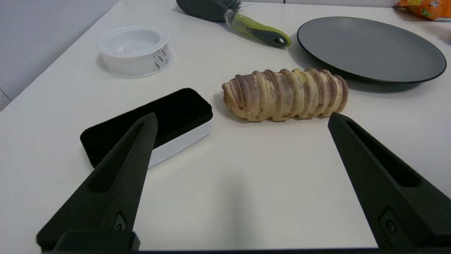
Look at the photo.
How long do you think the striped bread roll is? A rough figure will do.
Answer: 14 cm or so.
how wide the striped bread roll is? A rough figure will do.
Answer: Approximately 6 cm.
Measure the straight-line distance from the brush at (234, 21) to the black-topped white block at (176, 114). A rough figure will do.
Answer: Just about 28 cm.
